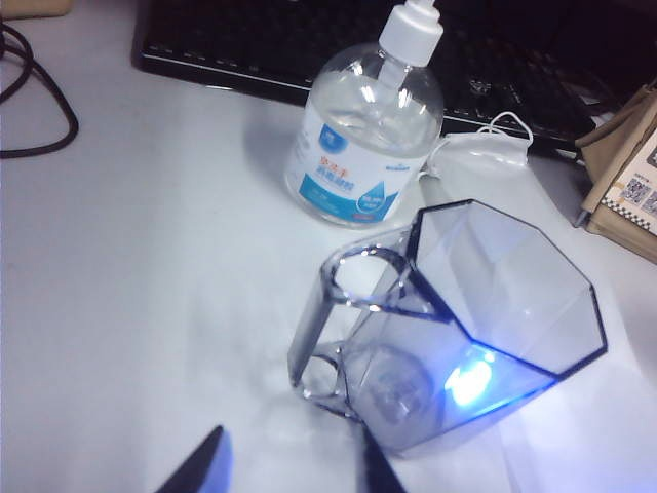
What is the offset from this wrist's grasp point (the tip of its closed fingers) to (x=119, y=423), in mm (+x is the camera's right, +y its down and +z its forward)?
(-79, 34, 96)

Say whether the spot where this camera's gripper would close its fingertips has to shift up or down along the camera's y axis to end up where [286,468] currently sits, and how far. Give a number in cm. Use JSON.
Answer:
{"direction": "down", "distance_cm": 5.7}

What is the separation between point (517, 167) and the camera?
0.419 metres

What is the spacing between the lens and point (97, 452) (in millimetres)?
181

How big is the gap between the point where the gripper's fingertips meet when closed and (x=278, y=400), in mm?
130

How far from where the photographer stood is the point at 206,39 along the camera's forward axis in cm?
35.4

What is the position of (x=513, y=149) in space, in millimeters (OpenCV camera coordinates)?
(155, -87, 412)

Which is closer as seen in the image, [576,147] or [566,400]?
[566,400]

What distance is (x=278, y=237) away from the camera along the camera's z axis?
0.287m

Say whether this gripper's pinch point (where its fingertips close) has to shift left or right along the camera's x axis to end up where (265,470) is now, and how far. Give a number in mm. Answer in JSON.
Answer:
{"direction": "left", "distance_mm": 21}

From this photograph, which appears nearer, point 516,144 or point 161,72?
point 161,72

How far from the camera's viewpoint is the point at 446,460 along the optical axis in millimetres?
228

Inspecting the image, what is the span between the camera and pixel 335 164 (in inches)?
11.02

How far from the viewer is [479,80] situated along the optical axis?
0.465 meters

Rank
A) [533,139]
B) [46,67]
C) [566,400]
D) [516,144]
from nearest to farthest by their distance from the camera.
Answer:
[566,400] → [46,67] → [516,144] → [533,139]

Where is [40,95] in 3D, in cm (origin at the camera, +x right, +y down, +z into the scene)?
(-19.0, -9.8, 29.9)

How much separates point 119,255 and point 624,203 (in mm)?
399

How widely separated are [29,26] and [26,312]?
0.252 meters

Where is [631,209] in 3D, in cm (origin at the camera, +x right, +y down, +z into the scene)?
(25.5, -3.4, 40.6)

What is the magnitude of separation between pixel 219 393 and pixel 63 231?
117mm

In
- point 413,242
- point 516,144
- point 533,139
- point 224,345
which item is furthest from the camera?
point 533,139

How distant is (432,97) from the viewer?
0.278m

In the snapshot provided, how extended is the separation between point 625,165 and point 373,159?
0.842 feet

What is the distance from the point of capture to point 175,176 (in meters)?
0.292

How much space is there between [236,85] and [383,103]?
0.521 feet

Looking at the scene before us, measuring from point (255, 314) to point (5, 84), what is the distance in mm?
222

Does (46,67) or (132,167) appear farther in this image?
(46,67)
